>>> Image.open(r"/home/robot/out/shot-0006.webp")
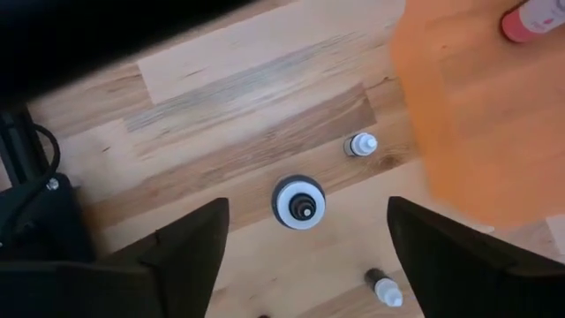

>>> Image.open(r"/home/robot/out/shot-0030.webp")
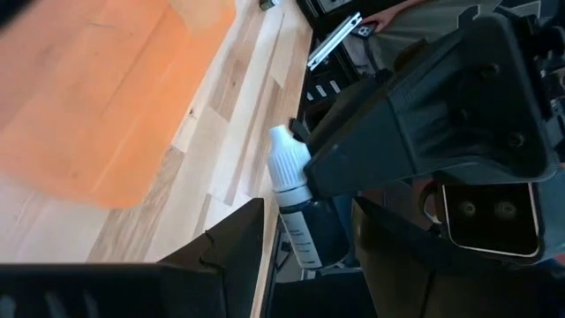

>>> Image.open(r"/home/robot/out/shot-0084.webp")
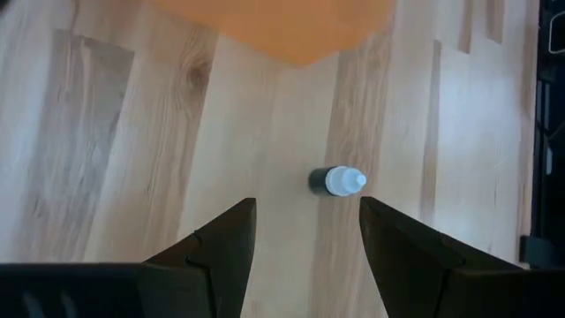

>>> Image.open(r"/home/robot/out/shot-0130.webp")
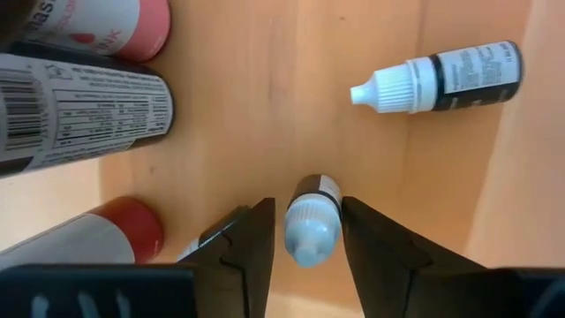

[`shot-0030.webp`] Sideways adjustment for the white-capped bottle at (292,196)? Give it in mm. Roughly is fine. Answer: left: 8mm
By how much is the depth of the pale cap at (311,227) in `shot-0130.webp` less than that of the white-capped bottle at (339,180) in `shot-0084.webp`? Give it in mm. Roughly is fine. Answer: 82mm
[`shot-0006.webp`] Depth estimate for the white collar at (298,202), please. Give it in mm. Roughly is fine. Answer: 161mm
